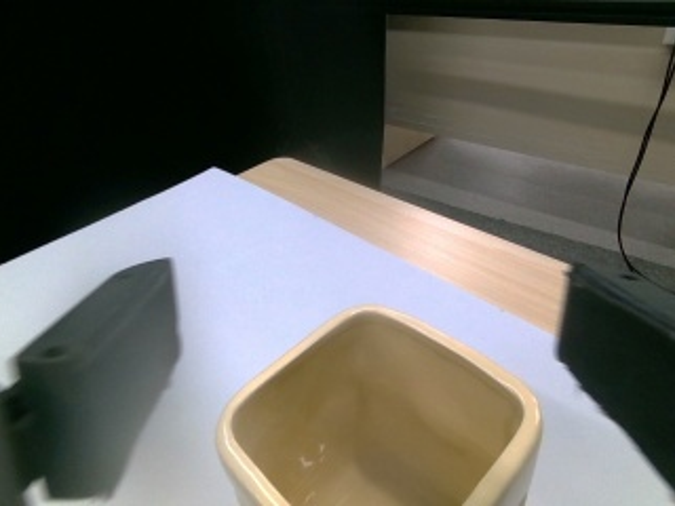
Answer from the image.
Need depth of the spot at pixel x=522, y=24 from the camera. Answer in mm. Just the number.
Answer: 1207
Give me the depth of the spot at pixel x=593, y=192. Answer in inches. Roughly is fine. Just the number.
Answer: 62
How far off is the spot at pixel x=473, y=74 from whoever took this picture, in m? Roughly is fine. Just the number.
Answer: 1.37
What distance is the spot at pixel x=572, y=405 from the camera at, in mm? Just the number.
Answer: 260
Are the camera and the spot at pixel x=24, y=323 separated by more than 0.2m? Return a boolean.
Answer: true
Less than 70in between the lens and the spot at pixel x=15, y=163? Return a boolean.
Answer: true
